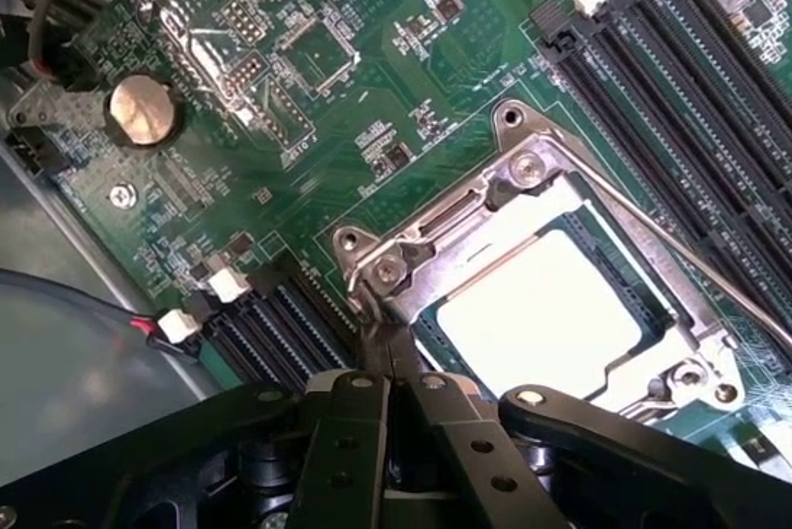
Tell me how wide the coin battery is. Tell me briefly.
It measures about 0.024 m.
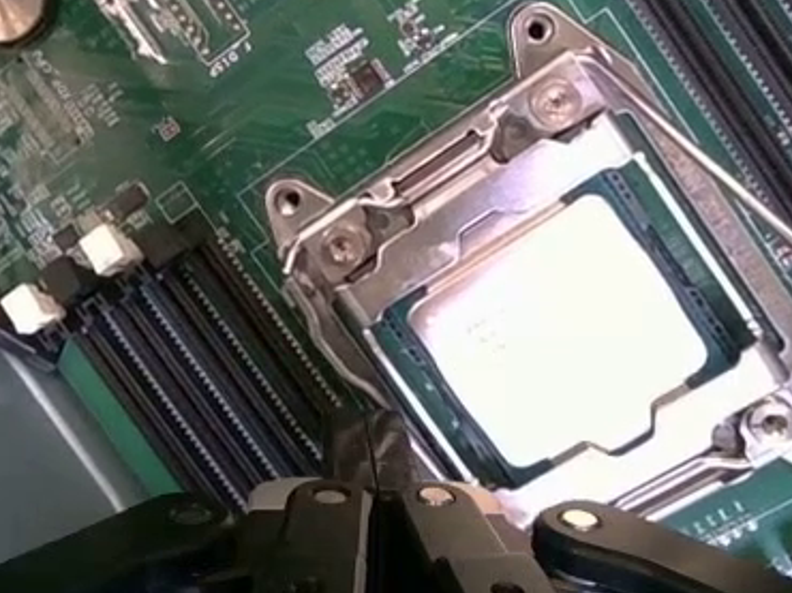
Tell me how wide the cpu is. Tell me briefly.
It measures about 0.043 m.
